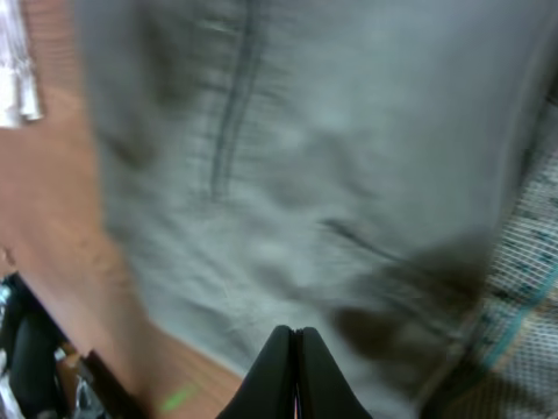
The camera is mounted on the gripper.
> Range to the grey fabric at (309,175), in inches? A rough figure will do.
6 inches
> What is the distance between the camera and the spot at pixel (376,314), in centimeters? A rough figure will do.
15 centimeters
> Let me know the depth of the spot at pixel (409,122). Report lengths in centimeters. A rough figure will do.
12 centimeters
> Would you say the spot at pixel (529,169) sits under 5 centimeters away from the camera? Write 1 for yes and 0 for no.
0
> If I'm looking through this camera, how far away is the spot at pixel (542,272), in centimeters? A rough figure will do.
11 centimeters
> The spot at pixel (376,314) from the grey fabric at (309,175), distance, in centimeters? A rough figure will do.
6 centimeters
